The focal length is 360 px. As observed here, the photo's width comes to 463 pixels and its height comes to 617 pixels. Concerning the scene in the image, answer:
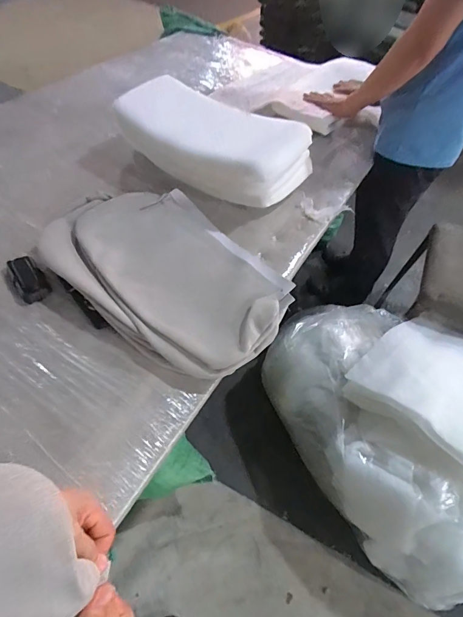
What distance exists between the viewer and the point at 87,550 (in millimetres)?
357

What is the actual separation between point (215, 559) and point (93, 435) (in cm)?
79.9

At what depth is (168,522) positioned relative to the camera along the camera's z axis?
44.97 inches

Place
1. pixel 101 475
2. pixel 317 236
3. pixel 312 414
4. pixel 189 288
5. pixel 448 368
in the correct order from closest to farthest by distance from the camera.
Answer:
pixel 101 475, pixel 189 288, pixel 317 236, pixel 448 368, pixel 312 414

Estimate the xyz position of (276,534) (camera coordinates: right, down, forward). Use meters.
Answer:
(0.143, 0.712, 1.150)

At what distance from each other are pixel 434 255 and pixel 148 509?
4.294 feet

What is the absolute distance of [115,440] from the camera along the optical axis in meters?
0.546

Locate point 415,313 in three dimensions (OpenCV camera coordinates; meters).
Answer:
(0.631, 0.018, 1.246)

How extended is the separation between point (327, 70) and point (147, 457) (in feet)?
4.335

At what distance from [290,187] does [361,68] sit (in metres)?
0.698

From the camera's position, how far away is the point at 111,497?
51.2 centimetres

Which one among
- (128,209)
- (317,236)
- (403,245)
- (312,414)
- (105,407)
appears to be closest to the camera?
(105,407)

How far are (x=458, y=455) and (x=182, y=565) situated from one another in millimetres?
836

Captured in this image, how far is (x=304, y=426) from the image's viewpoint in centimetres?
115.2

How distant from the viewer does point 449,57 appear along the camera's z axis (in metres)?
0.807

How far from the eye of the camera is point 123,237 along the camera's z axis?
2.400ft

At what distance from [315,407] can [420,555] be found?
43.5 cm

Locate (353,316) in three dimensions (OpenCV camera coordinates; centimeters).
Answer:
(41.1, 2.6, 122.8)

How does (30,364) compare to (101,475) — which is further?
(30,364)

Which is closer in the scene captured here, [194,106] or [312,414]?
[194,106]

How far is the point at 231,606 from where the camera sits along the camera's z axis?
104.5 centimetres

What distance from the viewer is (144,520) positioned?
114.6 centimetres

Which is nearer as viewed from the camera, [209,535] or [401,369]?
[401,369]
